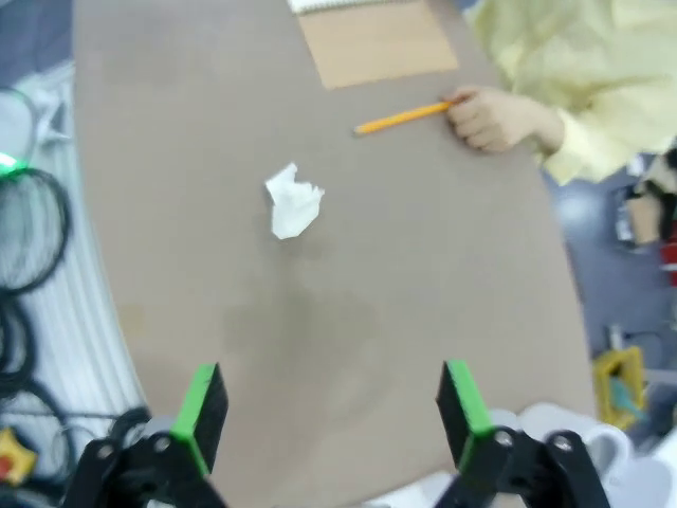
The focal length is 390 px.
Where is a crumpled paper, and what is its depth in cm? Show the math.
Position in the image: (293, 200)
Opposite edges: (267, 180), (310, 223)
Size in the image = √((310 - 267)² + (223 - 180)²) = 61 px
Physical size ≈ 7.2 cm
Distance = focal length · physical size / size in the image = 390 · 7.2 / 61 = 46.0 cm
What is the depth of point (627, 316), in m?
1.556
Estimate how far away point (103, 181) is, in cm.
40.8
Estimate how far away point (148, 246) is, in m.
0.412
